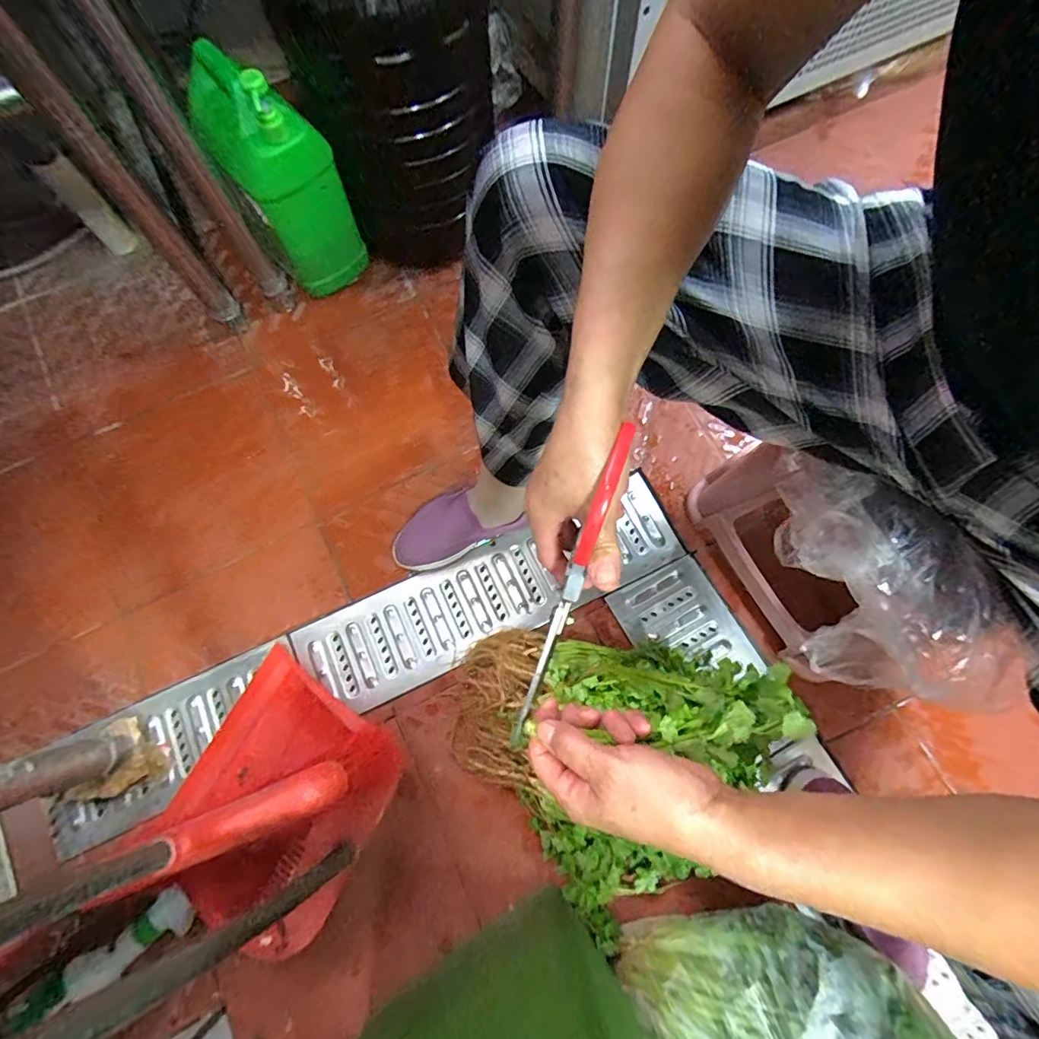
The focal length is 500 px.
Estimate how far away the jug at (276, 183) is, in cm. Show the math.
Endpoints: (194, 41), (358, 280)
Physical size ≈ 40.8 cm
Apparent size = √((358 − 194)² + (280 − 41)²) = 290 px
Distance from the camera = focal length × physical size ÷ apparent size = 500 × 40.8 ÷ 290 = 70.3 cm
